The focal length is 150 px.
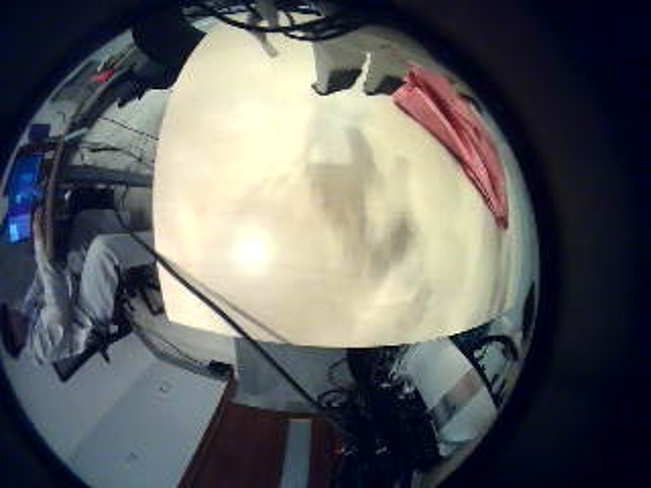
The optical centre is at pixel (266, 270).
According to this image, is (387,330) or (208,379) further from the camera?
(208,379)

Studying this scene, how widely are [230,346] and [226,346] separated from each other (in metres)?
0.038

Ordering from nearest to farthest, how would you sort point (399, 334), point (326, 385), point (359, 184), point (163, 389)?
point (359, 184), point (399, 334), point (326, 385), point (163, 389)

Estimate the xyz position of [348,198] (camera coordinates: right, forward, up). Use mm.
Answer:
(71, 113, 62)

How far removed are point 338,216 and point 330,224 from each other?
10mm

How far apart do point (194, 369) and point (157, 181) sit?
1.681 meters

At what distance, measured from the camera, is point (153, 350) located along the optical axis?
1369mm

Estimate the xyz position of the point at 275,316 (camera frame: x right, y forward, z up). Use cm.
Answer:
(1.0, 15.5, -4.8)

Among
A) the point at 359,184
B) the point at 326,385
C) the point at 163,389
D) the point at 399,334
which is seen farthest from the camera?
the point at 163,389

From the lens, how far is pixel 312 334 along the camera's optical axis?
6.09 inches

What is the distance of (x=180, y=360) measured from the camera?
134.0 cm

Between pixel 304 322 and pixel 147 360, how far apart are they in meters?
1.946

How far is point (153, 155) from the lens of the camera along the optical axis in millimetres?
836

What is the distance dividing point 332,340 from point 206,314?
0.488ft

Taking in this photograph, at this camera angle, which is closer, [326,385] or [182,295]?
[182,295]

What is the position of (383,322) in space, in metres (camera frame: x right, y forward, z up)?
(0.130, 0.137, -0.057)

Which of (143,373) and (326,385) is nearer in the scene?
(326,385)

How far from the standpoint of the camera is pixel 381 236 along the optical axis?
11.6 centimetres

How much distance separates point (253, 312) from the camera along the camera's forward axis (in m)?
0.159

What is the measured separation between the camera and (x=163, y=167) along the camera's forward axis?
0.130m

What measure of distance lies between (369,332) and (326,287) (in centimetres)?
7.9

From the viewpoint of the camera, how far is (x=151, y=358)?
1273 millimetres

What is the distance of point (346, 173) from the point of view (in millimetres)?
107
